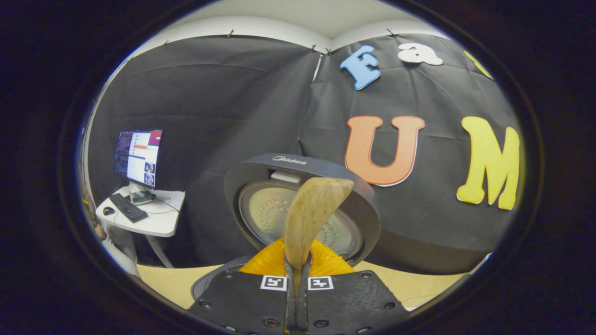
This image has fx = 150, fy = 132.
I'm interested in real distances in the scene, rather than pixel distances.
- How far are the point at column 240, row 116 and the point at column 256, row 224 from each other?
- 34in
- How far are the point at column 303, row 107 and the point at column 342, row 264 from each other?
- 43in
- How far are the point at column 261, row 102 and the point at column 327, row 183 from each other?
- 38in
